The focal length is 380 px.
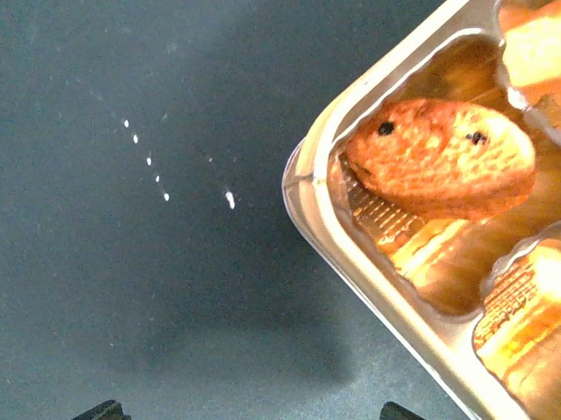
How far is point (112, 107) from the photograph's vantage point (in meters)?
0.118

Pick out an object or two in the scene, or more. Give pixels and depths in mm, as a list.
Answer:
- table (53, 262): 118 mm

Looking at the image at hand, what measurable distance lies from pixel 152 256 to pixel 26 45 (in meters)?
0.079

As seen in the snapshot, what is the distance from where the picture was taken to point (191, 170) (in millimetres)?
120

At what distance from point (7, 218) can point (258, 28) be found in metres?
0.101

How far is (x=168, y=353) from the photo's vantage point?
0.121 m

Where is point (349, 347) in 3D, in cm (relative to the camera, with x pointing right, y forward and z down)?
(2.2, 12.5, 4.5)

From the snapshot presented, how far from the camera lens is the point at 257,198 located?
0.400 feet

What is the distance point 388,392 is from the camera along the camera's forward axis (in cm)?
12.7

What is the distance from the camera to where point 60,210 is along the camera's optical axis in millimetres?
118

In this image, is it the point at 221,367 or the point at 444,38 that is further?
the point at 221,367

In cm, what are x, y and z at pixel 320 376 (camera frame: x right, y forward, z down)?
(1.3, 12.5, 5.5)

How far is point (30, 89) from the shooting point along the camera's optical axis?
0.116m

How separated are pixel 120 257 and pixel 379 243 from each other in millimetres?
82

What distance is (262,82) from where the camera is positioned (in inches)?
4.76

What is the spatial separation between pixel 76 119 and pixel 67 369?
82 millimetres

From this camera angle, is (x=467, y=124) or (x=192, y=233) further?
(x=192, y=233)
